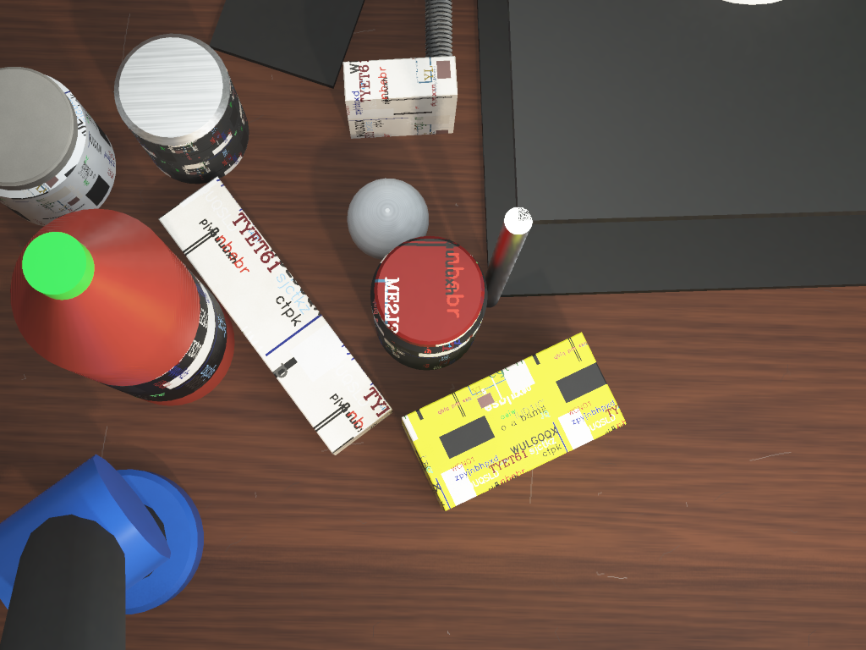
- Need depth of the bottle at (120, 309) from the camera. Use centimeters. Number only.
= 66.3
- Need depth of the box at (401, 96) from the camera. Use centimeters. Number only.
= 86.0
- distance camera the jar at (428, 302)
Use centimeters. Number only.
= 80.2
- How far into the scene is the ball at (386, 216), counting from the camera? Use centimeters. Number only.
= 88.5
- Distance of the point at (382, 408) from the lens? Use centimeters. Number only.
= 88.7
